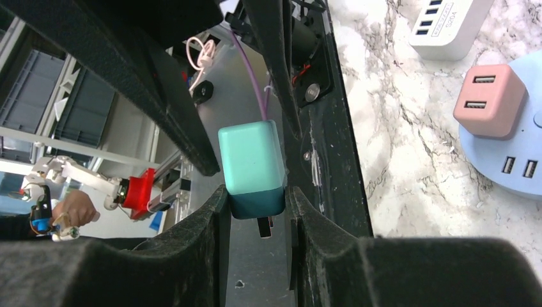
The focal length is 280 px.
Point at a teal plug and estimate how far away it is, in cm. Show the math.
Position in the image: (251, 154)
Edge pixels: (246, 124), (262, 218)
Span in pixels = sqrt((262 - 246)^2 + (218 - 124)^2) = 95 px
Actual span: about 4.5 cm
Distance from the camera = focal length * actual span / span in pixels = 280 * 4.5 / 95 = 13.3 cm
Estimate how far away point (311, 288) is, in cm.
6.1
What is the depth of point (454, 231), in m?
0.239
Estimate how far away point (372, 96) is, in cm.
34.8
